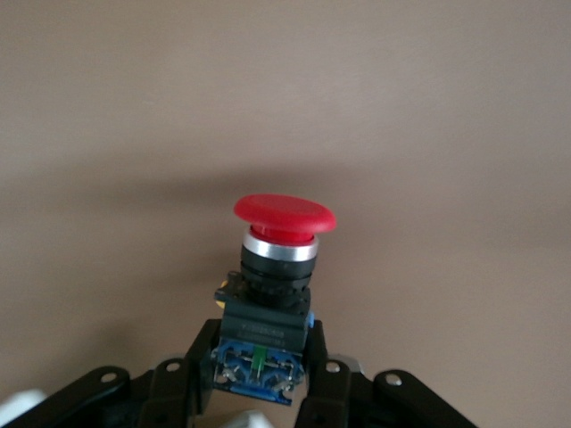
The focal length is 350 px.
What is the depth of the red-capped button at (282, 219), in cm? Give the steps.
Physical span ≈ 3.9 cm
Edge pixels: (237, 214), (335, 226)
Apparent span = √((335 - 237)² + (226 - 214)²) = 99 px
Distance from the camera = focal length · physical span / apparent span = 350 · 3.9 / 99 = 13.8 cm
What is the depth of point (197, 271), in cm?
34.2
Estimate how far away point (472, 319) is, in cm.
34.6
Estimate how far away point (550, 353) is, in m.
0.352
